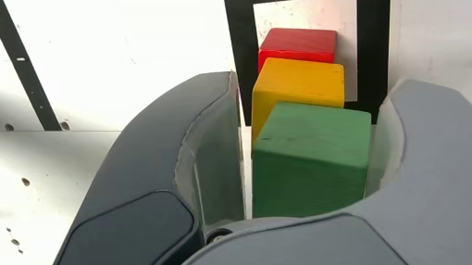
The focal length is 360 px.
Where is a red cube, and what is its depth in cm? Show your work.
Location: (298, 44)
Endpoints: (259, 50), (334, 50)
Apparent size = 334 - 259 = 75 px
Physical size ≈ 4.0 cm
Distance = focal length · physical size / apparent size = 360 · 4.0 / 75 = 19.2 cm
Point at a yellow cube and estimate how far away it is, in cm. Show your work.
Location: (286, 80)
Endpoints: (253, 101), (343, 101)
Apparent size = 343 - 253 = 90 px
Physical size ≈ 4.0 cm
Distance = focal length · physical size / apparent size = 360 · 4.0 / 90 = 16.0 cm
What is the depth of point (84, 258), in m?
0.064
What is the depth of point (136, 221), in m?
0.069
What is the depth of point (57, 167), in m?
0.345
